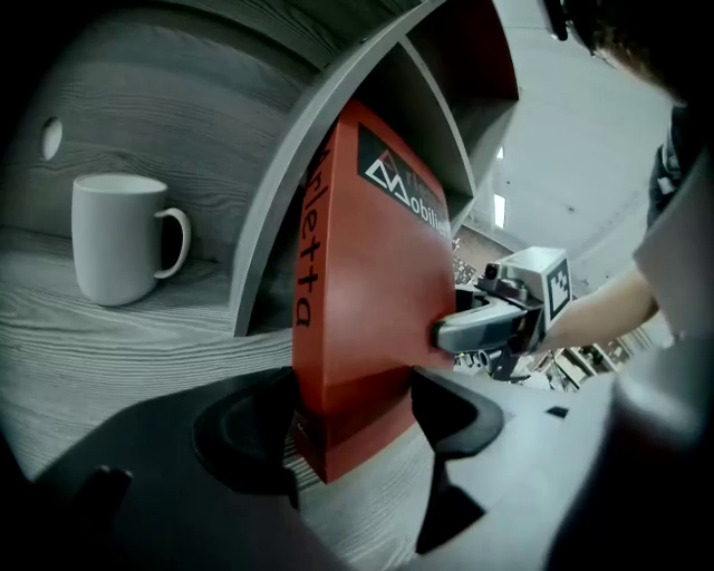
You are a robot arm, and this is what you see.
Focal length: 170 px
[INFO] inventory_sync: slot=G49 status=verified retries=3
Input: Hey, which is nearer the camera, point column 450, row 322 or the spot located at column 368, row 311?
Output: the spot located at column 368, row 311
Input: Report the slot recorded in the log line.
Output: G49
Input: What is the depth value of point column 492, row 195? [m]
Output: 2.475 m
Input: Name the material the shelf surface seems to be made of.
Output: Wood or wood-look board
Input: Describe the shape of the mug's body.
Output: The mug's body is roughly cylindrical.
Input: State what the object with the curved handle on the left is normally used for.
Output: It is normally used for drinking beverages such as coffee or tea.
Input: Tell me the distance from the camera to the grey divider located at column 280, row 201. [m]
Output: 0.089 m
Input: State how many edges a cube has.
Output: A cube has 12 edges.
